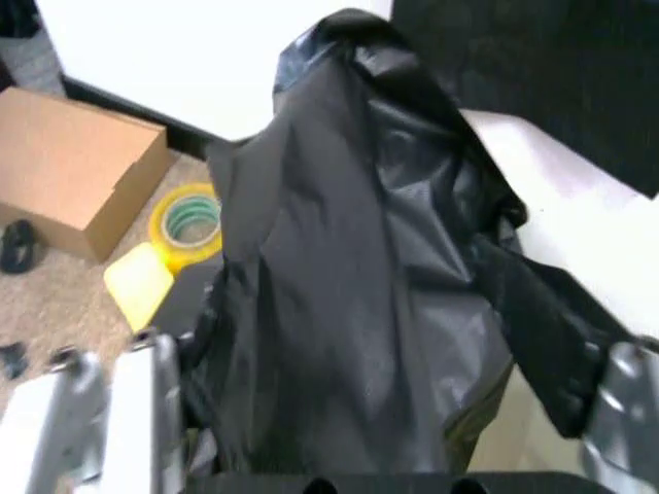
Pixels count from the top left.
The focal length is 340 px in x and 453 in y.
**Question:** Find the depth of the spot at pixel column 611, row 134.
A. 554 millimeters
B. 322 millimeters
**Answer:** B

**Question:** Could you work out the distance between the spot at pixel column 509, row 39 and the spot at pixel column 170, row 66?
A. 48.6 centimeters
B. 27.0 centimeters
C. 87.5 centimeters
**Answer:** A

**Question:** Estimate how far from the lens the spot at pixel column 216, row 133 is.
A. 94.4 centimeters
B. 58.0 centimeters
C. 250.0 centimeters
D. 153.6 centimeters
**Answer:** B

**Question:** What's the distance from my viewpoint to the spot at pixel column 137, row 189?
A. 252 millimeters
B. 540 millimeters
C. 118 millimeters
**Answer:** B

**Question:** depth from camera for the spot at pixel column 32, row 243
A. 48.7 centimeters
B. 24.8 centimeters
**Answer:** A

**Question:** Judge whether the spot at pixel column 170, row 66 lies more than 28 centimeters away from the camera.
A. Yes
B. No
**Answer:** A

